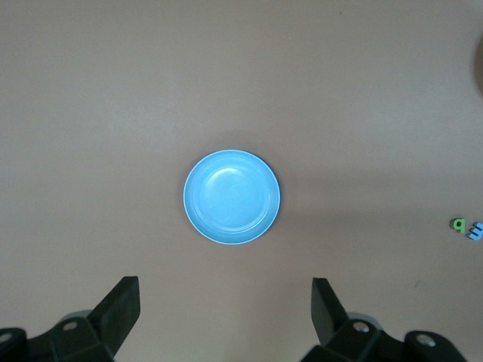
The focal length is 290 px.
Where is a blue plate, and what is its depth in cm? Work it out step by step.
Location: (232, 191)
Edges: (183, 197), (279, 197)
Apparent span = 279 - 183 = 96 px
Physical span ≈ 19.9 cm
Distance = focal length · physical span / apparent span = 290 · 19.9 / 96 = 60.1 cm
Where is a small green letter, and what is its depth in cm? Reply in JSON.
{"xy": [456, 224], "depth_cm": 63.5}
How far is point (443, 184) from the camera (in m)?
0.62
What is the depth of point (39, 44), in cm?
59.3
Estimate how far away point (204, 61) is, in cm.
59.5
